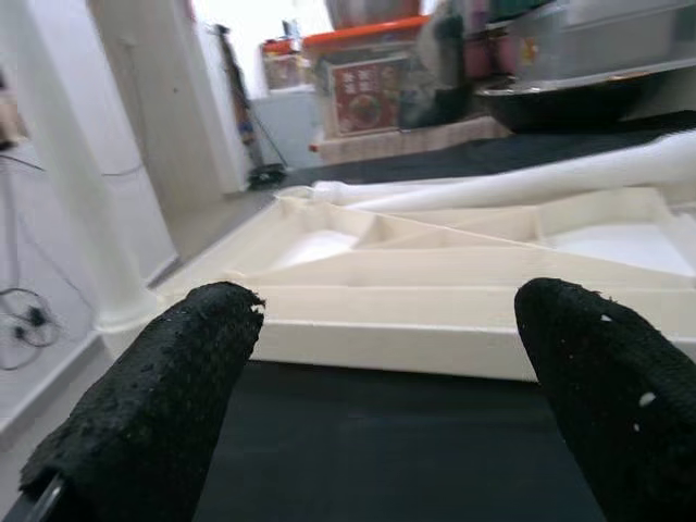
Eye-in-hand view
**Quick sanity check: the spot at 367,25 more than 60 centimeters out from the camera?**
Yes

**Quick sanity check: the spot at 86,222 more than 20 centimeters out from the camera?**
Yes

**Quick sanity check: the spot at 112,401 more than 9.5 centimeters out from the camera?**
No

